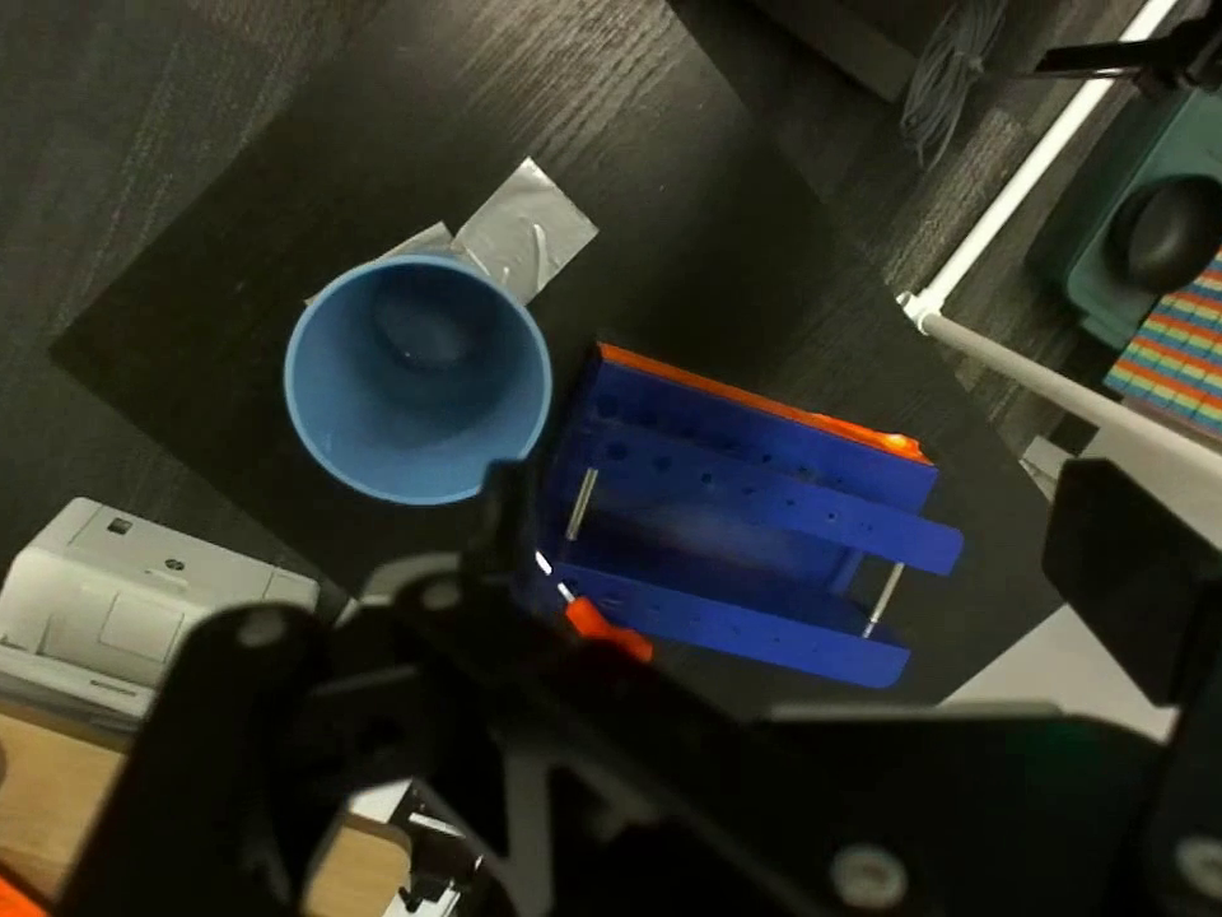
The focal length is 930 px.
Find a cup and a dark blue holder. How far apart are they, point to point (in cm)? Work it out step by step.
Cup: pixel (415, 367), depth ≈ 44.6 cm
Dark blue holder: pixel (744, 501), depth ≈ 44.3 cm
Gap in the image plane ≈ 17.0 cm
Depth gap = 44.6 − 44.3 = 0.3 cm
Total distance = √(gap in the image plane² + depth gap²) = √(17.0² + 0.3²) = 17.0 cm
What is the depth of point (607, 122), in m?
0.44
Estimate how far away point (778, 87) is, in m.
1.41
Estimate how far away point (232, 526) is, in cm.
155.9
